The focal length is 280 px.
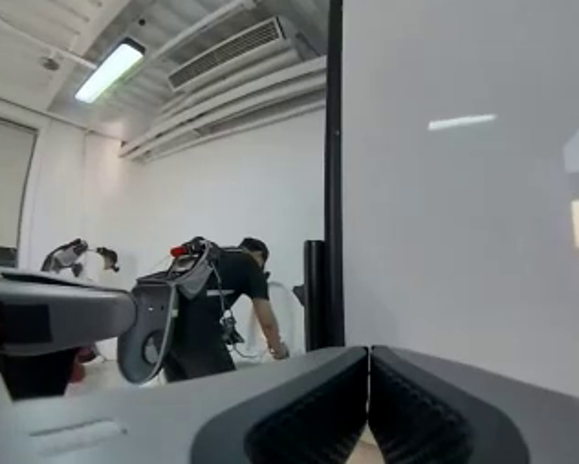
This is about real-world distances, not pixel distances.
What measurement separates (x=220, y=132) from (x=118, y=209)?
2018 millimetres

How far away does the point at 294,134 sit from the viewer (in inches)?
93.09

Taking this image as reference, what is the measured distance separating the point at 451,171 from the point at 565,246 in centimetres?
12.1

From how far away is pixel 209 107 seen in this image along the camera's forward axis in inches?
96.25

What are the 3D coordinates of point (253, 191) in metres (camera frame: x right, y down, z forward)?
(-0.328, -0.360, 2.554)

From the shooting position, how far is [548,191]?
0.535 feet

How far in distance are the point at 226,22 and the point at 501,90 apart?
2.280 metres

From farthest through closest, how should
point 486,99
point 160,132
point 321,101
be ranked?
point 160,132 > point 321,101 > point 486,99

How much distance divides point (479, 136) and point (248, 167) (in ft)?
8.351

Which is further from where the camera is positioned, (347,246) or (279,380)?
(347,246)

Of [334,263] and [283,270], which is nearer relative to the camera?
[334,263]

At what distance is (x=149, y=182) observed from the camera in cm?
365.2

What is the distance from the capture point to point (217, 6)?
1688 mm

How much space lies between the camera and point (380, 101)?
259mm

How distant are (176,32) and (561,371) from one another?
275.4 centimetres

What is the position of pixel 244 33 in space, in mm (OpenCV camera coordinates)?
(-394, -1397, 1776)

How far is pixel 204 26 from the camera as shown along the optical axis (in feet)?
5.903

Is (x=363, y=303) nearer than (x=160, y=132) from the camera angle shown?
Yes

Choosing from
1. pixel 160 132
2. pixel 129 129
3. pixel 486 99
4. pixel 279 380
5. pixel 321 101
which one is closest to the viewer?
pixel 279 380

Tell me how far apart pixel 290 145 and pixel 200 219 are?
1240 millimetres

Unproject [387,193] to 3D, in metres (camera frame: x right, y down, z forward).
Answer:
(0.092, -0.037, 0.250)

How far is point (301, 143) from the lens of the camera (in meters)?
2.305

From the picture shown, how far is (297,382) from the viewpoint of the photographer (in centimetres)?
7.9
